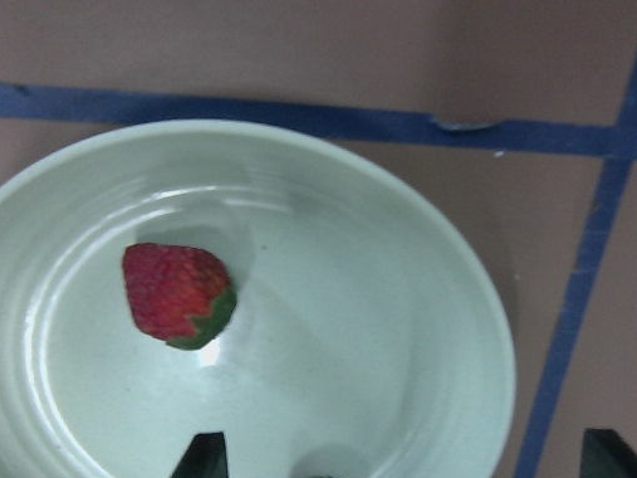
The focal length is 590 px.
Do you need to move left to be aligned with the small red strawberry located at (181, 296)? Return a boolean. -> True
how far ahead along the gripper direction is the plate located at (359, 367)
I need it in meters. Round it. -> Approximately 0.06 meters
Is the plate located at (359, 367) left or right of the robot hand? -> Left
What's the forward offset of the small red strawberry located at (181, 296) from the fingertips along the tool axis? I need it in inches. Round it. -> Approximately 1 inch
